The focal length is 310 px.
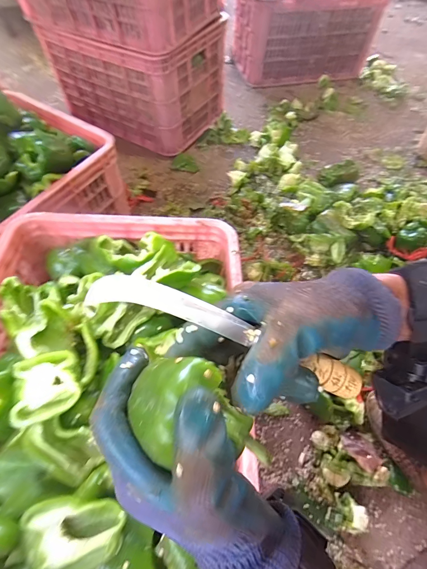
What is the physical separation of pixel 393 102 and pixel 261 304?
1.451 metres

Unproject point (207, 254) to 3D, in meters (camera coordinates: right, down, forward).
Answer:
(-0.011, -0.055, 0.567)

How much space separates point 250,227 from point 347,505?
0.644 m

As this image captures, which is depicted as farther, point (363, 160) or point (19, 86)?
point (19, 86)

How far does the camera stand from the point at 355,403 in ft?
1.996

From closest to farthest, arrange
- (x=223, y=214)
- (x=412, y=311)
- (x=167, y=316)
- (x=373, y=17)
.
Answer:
(x=412, y=311), (x=167, y=316), (x=223, y=214), (x=373, y=17)

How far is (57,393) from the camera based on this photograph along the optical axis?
1.029 feet

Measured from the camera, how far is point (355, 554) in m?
0.518

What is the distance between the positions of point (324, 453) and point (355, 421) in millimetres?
87

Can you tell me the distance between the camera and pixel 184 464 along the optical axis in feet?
0.505

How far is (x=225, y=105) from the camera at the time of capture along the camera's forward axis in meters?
1.146

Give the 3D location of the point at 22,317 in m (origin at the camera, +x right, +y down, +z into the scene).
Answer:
(-0.249, 0.043, 0.409)

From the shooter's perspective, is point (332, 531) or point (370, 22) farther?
point (370, 22)

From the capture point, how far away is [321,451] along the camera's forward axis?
1.912 feet

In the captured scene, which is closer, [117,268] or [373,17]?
[117,268]

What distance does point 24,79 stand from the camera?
4.254ft

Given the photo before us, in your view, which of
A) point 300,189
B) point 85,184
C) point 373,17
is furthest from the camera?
point 373,17

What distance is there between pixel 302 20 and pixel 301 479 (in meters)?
1.416

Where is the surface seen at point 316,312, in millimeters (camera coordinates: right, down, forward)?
(64, 17, 194)

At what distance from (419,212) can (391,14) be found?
1556mm

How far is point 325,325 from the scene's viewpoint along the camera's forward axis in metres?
0.195

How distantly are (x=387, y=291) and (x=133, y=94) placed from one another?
0.992 meters

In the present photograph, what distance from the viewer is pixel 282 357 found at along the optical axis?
0.180 meters
